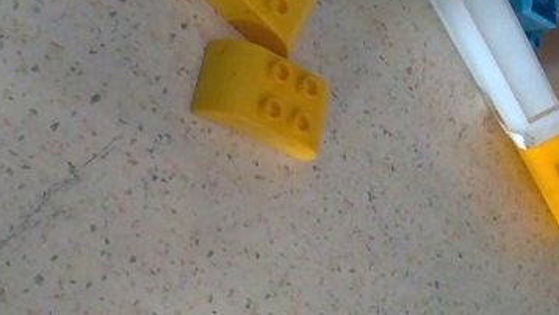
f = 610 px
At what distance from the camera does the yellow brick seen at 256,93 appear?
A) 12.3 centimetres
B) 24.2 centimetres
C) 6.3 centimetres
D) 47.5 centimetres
B) 24.2 centimetres
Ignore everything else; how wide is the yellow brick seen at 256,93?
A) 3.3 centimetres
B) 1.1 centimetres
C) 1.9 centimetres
A) 3.3 centimetres
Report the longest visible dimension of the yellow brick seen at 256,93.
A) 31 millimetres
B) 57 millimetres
B) 57 millimetres
